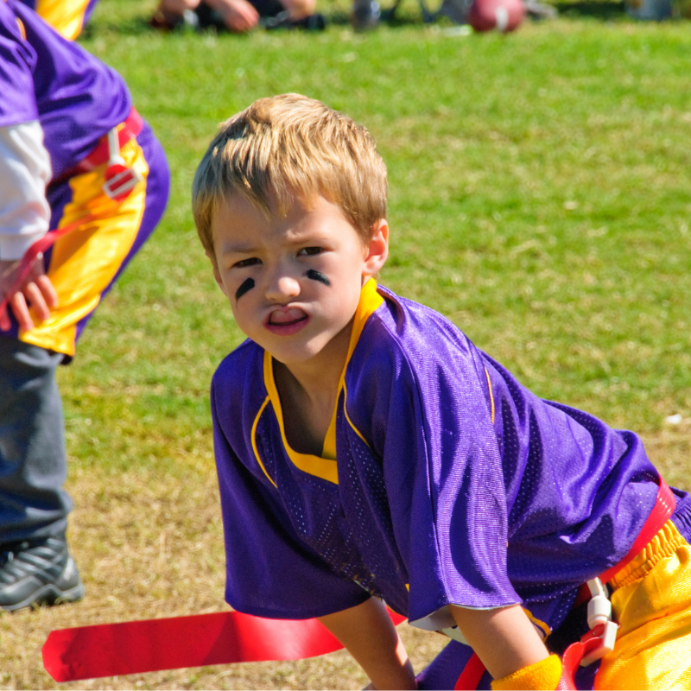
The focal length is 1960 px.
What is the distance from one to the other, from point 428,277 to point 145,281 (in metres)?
1.56

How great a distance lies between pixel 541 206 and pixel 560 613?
8.56m

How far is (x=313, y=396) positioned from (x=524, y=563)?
1.69 feet

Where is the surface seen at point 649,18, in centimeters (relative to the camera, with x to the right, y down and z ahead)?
(320, -343, 2062)

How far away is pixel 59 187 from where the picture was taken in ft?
19.6

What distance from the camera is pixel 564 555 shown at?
369cm

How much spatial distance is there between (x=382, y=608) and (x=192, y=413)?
396 cm

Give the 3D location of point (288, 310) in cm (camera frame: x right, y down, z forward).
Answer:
(-10, -6, 343)

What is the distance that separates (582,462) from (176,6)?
15.8 metres

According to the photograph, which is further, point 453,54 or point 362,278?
point 453,54

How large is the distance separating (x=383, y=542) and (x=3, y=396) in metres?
2.27

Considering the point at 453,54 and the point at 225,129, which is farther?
the point at 453,54

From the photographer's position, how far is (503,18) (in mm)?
18922

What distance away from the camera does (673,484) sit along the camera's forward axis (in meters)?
6.93

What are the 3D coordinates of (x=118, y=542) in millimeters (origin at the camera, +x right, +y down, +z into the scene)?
(-769, 670, 6660)

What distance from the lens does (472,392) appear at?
10.9 feet

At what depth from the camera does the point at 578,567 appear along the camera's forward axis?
370 cm

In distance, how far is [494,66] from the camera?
17.0 m

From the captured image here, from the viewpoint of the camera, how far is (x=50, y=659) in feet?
15.2

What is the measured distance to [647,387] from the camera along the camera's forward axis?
8.36m

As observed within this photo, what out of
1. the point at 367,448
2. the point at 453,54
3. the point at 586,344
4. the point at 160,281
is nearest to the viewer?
the point at 367,448

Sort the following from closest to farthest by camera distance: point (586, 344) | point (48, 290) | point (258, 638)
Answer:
1. point (258, 638)
2. point (48, 290)
3. point (586, 344)

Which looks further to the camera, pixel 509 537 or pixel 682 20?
pixel 682 20
